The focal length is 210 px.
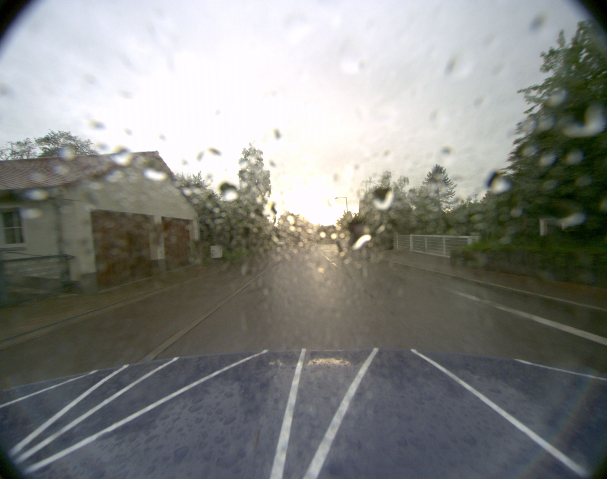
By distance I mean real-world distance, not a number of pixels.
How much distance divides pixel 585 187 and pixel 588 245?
6.97ft

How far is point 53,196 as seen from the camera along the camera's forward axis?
6.00 meters

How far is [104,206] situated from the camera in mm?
7328

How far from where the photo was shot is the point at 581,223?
259 inches

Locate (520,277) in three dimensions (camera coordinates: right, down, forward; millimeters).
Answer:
(7060, 1179, 6986)

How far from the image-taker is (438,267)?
35.4 feet

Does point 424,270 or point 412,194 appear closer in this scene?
point 424,270

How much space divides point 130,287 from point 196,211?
6.33m

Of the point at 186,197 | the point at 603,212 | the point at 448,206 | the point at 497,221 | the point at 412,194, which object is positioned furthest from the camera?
the point at 448,206

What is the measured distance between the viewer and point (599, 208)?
554 cm

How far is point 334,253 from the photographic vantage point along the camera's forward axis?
79.0 ft

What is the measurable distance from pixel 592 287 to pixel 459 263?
436 centimetres

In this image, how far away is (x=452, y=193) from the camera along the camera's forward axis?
44.9m

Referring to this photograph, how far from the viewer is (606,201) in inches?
216

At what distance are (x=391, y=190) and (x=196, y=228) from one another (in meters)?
27.7

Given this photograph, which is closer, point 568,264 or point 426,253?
point 568,264

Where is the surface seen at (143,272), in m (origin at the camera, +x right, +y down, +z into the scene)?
(-7.07, 1.33, 9.34)

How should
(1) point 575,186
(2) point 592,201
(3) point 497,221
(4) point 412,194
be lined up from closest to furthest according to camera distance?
(2) point 592,201, (1) point 575,186, (3) point 497,221, (4) point 412,194

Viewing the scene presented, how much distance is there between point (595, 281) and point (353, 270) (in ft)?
24.9

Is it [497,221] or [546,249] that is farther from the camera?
[497,221]

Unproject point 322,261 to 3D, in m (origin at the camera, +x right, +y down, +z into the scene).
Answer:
(1.36, 1.51, 16.20)

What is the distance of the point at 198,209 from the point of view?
13.3 m

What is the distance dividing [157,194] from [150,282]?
4108mm
